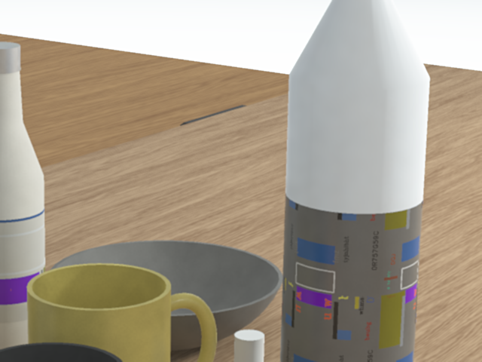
> What distance separates the point at column 78, row 329 from the camera (centimetres)? Round it. Spell it out.
eighty-eight centimetres
> distance from camera to the point at column 9, row 295 (centimetres)? Round it. Spell it out.
one hundred two centimetres
> farther from camera: the point at column 407, row 276 than the point at column 50, row 262? Yes or no?
no
> Are the camera and the point at column 324, row 207 separated by more than 210 centimetres? Yes or no?
no
> So how far is the point at column 50, row 262 from the point at column 1, row 337 (centimetres)? Round it. Spell it out.
twenty-six centimetres
> How far does the point at column 315, row 197 lie from the point of view of this shot (centimetres)? Round it. Spell it out.
ninety centimetres
